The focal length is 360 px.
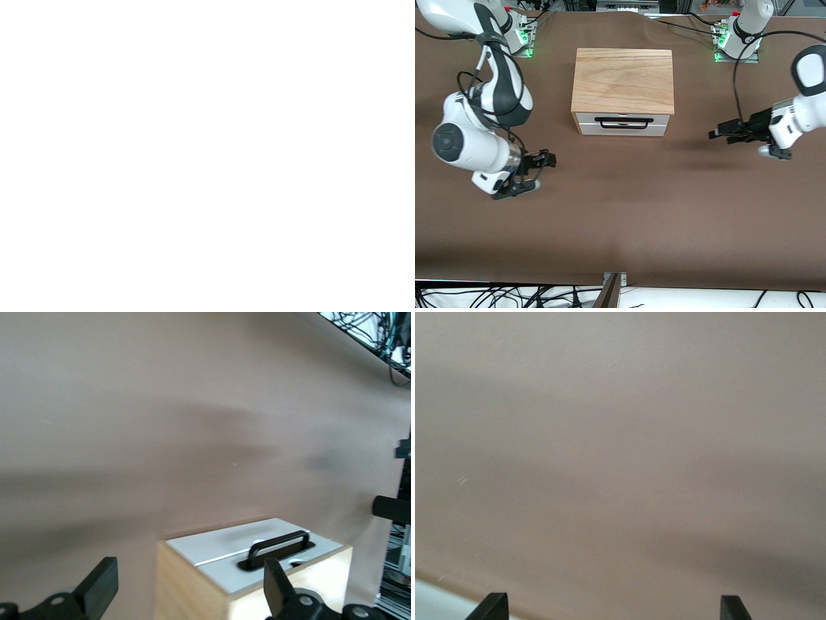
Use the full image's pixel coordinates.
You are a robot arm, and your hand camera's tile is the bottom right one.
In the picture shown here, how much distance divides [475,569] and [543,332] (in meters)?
0.285

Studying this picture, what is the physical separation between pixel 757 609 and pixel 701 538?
0.093 metres

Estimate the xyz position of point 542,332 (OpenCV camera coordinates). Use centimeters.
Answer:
(-7.7, -13.3, 36.6)

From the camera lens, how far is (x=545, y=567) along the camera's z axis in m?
0.414

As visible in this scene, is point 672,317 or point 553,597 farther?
point 553,597

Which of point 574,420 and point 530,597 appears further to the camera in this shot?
point 530,597

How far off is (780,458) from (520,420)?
0.265 m

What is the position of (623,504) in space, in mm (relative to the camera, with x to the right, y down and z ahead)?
(4, 40, 375)

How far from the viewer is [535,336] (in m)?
0.369

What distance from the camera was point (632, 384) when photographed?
35.1 centimetres

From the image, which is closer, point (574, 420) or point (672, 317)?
point (672, 317)

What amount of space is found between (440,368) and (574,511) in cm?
21.4

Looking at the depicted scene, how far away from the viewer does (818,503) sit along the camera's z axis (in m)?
0.323

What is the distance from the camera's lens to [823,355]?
0.989 feet

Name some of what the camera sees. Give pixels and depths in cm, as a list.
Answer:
- white panel [424, 615]: 39.6 cm

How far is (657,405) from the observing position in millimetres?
348

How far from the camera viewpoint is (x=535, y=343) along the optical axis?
0.370m

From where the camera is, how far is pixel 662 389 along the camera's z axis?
0.344m
